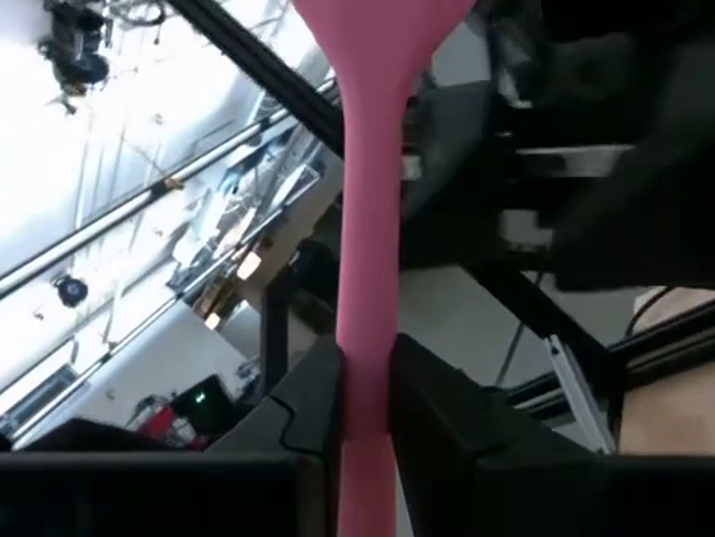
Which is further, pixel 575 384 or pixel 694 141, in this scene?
pixel 575 384

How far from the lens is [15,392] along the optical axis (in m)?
4.63

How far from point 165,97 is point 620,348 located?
12.822 ft

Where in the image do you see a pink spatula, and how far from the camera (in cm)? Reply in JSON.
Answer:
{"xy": [366, 223], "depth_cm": 8.5}

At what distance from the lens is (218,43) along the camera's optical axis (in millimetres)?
582

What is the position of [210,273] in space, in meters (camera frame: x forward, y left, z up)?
(5.679, 1.751, -0.055)

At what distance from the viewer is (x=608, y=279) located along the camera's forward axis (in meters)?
0.11

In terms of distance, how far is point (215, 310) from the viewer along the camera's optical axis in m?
5.55

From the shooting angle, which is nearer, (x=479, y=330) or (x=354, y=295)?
(x=354, y=295)

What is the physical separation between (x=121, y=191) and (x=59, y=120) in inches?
45.59

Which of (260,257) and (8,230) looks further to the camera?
(260,257)

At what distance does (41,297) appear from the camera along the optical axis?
4.33m

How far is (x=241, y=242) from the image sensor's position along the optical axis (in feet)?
18.99

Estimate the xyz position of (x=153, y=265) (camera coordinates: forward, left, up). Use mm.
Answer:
(5422, 2351, 34)

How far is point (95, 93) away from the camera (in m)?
3.12

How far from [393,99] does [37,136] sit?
12.217 ft

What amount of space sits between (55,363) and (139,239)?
5.233 ft

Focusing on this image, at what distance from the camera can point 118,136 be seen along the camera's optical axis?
3.66 meters
